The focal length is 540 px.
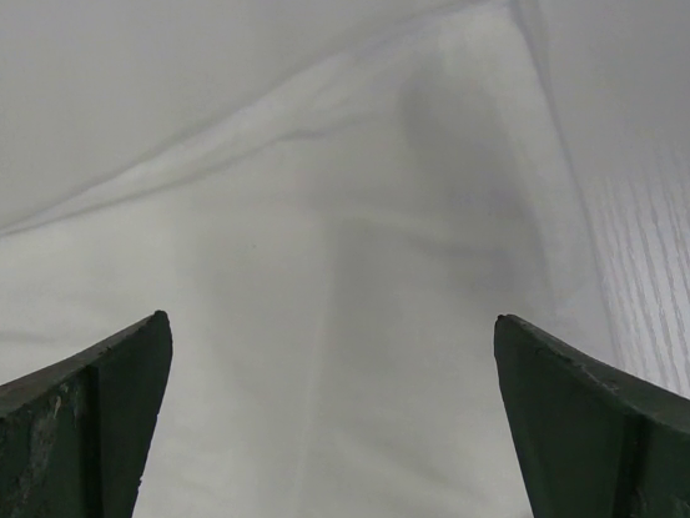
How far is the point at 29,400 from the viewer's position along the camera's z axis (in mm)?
86

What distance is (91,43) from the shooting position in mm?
287

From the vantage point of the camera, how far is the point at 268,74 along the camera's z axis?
255 mm

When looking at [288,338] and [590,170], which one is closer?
[590,170]

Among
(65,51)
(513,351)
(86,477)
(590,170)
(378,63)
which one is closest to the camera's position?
(86,477)

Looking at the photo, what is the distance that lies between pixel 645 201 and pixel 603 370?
13.1 cm

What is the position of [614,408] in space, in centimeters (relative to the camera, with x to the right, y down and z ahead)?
(4.3, 2.4, 8.5)

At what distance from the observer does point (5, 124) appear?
1.011 ft

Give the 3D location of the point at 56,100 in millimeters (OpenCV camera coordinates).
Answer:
(-160, -88, 296)

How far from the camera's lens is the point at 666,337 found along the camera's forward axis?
207 millimetres

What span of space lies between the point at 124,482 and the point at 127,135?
211 mm

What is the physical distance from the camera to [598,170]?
21.2 cm

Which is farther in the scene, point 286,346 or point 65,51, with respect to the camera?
point 65,51

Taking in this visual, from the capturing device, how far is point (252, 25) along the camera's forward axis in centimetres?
25.7

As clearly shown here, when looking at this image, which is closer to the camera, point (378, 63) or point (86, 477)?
point (86, 477)

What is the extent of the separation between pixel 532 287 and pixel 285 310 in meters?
0.11

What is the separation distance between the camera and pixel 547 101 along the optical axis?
21.7cm

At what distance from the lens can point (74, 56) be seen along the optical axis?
0.29m

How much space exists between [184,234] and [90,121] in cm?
8.5

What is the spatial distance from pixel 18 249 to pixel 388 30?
0.24 metres

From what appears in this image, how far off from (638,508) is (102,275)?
275 mm

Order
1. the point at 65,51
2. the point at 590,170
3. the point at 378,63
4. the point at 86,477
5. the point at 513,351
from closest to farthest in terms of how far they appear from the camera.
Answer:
1. the point at 86,477
2. the point at 513,351
3. the point at 590,170
4. the point at 378,63
5. the point at 65,51

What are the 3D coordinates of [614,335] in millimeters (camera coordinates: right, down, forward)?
(107, 30, 213)
